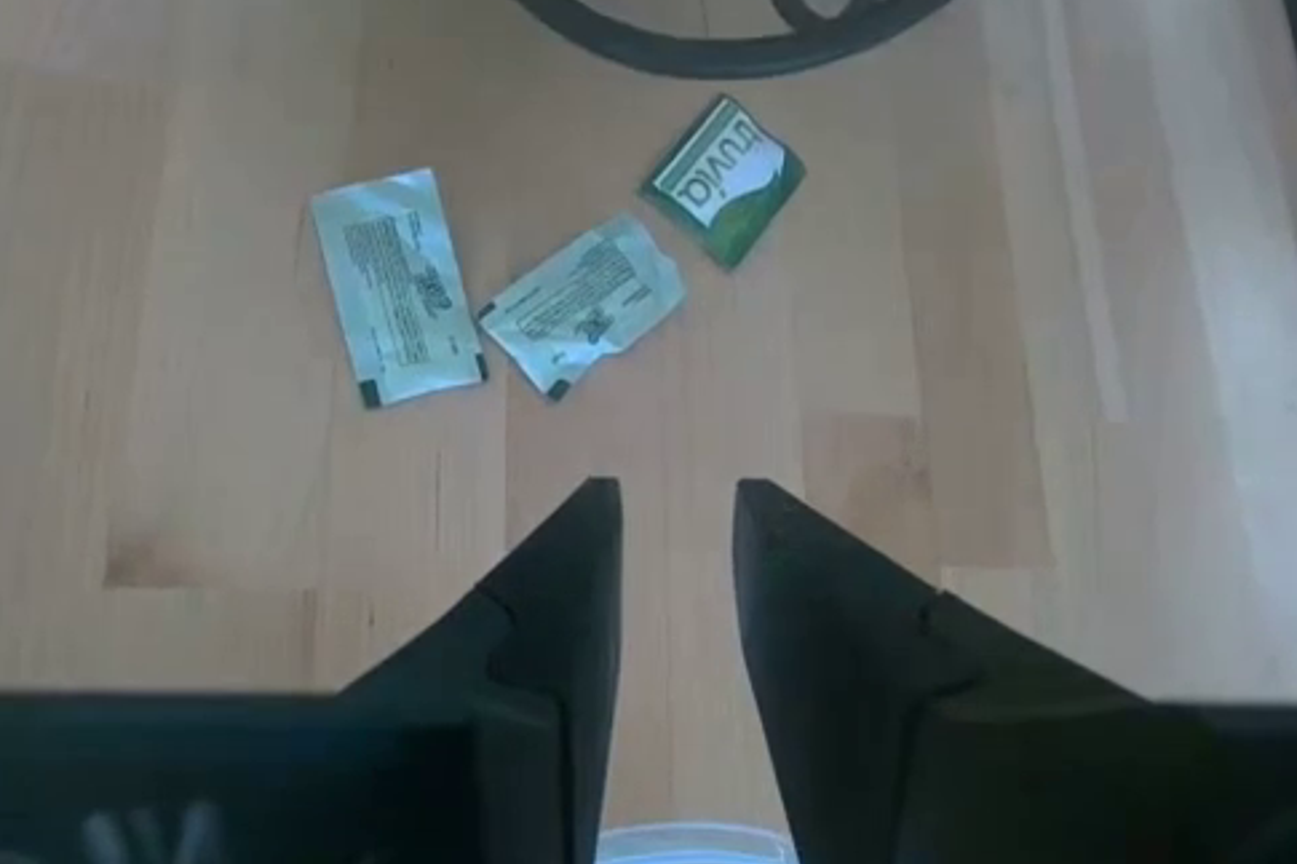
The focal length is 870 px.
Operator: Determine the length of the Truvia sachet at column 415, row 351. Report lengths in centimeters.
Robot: Maybe 6.1 cm.
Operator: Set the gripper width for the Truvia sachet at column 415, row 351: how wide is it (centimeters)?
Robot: I'd put it at 3.4 cm.
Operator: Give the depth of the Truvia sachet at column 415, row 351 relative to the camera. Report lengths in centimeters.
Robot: 23.3 cm from the camera.
